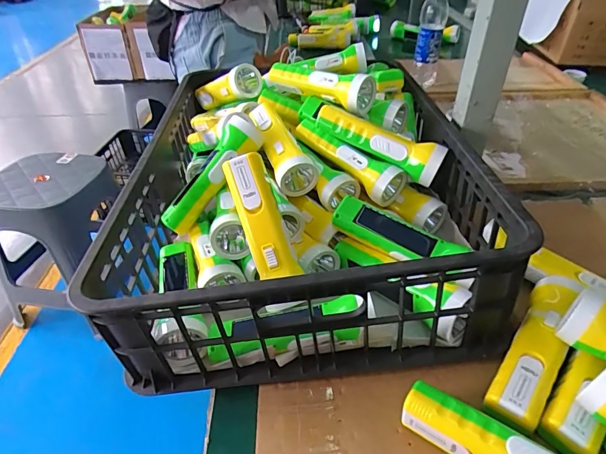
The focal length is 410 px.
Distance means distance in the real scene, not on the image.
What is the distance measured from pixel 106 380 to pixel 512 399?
1296 mm

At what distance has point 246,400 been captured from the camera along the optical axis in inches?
15.44

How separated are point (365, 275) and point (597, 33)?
43.51 inches

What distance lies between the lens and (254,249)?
0.433 meters

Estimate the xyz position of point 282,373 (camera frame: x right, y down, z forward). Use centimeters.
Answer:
(-1.9, 14.3, 39.9)

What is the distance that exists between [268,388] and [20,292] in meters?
1.268

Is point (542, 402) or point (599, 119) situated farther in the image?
point (599, 119)

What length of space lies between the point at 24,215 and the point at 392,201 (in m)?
1.100

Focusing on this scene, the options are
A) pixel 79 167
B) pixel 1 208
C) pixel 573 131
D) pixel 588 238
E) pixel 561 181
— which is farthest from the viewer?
pixel 79 167

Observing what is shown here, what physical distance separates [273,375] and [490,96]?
1.354 feet

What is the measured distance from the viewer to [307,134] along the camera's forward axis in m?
0.567

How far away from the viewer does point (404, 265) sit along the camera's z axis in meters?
0.319

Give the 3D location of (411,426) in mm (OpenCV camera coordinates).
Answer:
(91, 167, 342)

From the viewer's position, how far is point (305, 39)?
1.266 meters

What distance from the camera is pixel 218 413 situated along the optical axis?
0.384 m

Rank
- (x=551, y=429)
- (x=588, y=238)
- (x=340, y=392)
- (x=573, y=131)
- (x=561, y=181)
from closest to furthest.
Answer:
(x=551, y=429) → (x=340, y=392) → (x=588, y=238) → (x=561, y=181) → (x=573, y=131)

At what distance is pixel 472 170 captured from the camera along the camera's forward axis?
1.448 ft

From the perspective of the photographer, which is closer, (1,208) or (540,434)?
(540,434)

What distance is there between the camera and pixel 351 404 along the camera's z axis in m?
0.380

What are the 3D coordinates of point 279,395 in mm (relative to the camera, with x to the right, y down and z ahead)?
(-23, 162, 394)

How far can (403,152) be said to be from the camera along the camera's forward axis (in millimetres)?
508

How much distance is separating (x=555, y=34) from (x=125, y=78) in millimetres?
1815

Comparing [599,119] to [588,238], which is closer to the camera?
[588,238]
